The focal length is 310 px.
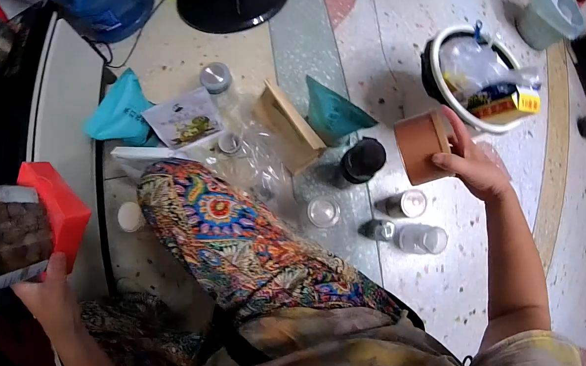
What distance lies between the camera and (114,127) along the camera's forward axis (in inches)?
23.62

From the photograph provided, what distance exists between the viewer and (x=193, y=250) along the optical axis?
359mm

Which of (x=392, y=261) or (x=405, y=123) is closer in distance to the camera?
(x=405, y=123)

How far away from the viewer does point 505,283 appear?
283 mm

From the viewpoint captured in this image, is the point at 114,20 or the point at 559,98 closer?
the point at 114,20

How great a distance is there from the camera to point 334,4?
2.859ft

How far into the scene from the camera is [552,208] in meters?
0.80

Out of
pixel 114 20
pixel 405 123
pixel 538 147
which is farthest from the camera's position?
pixel 538 147

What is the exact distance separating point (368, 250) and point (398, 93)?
1.509 feet

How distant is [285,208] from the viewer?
0.76 metres

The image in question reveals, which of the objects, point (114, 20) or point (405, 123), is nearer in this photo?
point (405, 123)

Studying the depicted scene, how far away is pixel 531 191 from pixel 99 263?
51.41 inches

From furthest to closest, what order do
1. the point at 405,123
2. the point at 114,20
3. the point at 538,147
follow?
the point at 538,147, the point at 114,20, the point at 405,123

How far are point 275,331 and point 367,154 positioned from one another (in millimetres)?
361

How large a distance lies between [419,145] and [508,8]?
3.763ft

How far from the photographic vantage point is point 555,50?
89.7 centimetres

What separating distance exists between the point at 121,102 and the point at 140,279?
471 mm

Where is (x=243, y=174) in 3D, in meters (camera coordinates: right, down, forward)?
(-0.125, -0.022, 0.760)

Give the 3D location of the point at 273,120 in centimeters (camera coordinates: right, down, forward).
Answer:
(-4.6, -14.6, 70.8)

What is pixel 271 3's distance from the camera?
2.850 feet

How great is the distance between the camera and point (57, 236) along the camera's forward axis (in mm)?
196

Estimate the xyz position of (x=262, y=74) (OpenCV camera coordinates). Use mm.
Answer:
(-88, -307, 827)

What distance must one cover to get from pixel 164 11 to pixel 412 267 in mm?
1130
